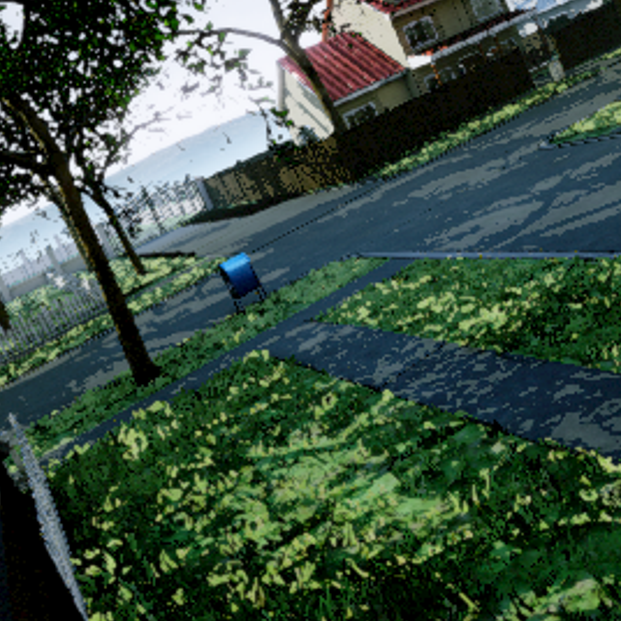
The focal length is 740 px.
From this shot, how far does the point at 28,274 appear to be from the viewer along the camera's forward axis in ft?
235

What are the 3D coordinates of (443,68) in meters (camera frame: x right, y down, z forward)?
(7.34, -13.49, 39.40)

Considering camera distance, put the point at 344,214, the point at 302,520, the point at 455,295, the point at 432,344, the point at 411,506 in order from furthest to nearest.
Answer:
1. the point at 344,214
2. the point at 455,295
3. the point at 432,344
4. the point at 302,520
5. the point at 411,506

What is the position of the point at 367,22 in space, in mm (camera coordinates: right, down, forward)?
(3149, -16264, 39561)

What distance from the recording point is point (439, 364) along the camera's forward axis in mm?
9808

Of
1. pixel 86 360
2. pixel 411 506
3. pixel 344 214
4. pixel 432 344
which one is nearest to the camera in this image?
pixel 411 506

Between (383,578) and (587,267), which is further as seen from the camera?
(587,267)

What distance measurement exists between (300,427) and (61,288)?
113 ft

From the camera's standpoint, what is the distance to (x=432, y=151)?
3001cm

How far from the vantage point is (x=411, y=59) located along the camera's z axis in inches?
1501

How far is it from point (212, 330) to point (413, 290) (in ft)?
18.2

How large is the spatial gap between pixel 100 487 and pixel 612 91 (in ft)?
72.4

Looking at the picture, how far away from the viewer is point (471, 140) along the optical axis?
2876 cm

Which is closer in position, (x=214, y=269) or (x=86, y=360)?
(x=86, y=360)

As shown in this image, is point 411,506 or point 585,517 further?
point 411,506

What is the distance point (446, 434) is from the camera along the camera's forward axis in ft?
26.5

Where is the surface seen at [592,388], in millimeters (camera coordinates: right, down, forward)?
(2810, 721, 7649)

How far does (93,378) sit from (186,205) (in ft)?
127

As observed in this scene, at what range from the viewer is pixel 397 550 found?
21.0 feet

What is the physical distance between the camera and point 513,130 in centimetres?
2631

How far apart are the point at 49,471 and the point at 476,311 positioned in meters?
7.12

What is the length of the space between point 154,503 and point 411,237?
10.0 meters

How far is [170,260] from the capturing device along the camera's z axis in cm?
3309
